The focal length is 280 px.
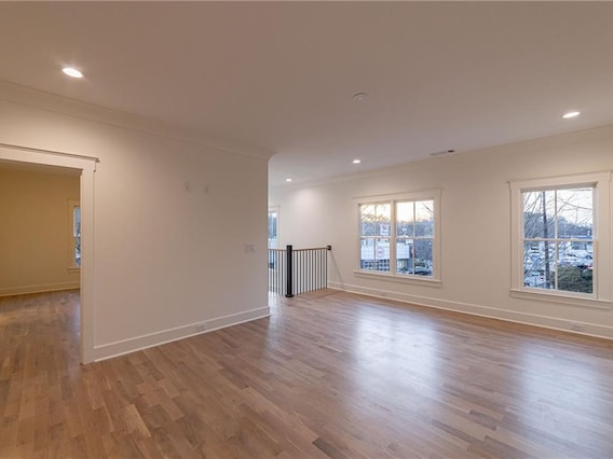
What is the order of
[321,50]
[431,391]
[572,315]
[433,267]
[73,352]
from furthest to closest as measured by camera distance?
[433,267]
[572,315]
[73,352]
[431,391]
[321,50]

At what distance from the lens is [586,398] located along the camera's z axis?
8.26 feet

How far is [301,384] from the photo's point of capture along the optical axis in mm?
2632

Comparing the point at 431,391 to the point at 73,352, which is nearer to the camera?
the point at 431,391

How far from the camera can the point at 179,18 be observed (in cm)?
176

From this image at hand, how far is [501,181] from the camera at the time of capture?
4760mm

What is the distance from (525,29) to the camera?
2.00m

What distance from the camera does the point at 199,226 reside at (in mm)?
3899

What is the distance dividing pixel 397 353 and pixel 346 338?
686 millimetres

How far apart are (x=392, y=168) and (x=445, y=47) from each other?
12.8 ft

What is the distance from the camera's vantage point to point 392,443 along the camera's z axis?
1913 millimetres

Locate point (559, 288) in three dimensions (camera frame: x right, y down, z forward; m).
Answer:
(3.71, 0.87, 4.35)

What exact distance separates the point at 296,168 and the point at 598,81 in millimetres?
4481

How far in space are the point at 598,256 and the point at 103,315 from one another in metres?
6.32

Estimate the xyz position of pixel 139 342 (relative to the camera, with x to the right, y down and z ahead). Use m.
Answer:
(-2.02, 1.36, 3.29)

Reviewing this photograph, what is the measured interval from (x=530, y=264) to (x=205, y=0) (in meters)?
5.39

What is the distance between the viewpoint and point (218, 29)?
1.88m

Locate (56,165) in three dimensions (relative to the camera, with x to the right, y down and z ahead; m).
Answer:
(-2.59, -0.67, 2.77)

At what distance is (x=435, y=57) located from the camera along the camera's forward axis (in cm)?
227

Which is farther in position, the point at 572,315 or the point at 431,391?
the point at 572,315

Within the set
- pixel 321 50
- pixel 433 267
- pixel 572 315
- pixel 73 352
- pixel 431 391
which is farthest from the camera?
pixel 433 267

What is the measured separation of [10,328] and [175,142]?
3.65 meters
